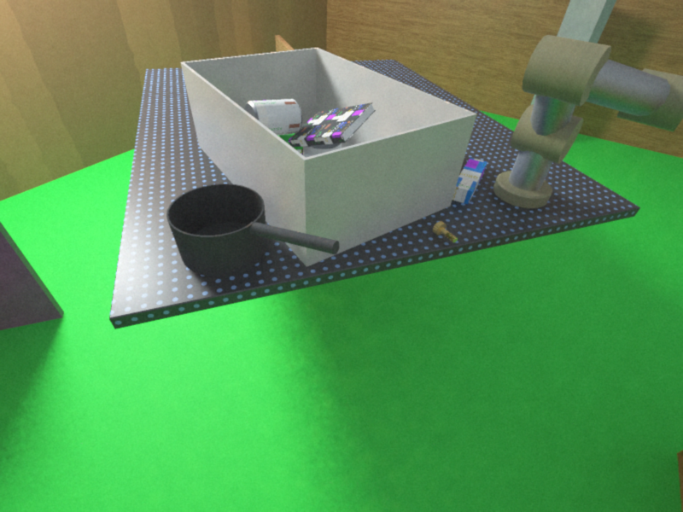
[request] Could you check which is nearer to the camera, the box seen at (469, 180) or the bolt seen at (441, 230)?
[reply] Weighing the box seen at (469, 180) against the bolt seen at (441, 230) for camera distance, the nearer is the bolt.
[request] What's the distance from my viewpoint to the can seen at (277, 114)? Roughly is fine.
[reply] The can seen at (277, 114) is at a depth of 781 mm.
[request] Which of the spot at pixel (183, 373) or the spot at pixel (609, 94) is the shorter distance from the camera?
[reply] In this photo, of the spot at pixel (183, 373) and the spot at pixel (609, 94), the one closer to the camera is the spot at pixel (609, 94).
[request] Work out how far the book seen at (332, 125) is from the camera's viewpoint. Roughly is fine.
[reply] Relative to the camera, the book seen at (332, 125) sits at a depth of 781 mm.
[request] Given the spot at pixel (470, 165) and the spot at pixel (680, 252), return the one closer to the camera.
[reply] In the depth comparison of the spot at pixel (470, 165) and the spot at pixel (680, 252), the closer one is the spot at pixel (470, 165).
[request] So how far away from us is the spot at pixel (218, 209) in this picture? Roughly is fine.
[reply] The depth of the spot at pixel (218, 209) is 754 mm.
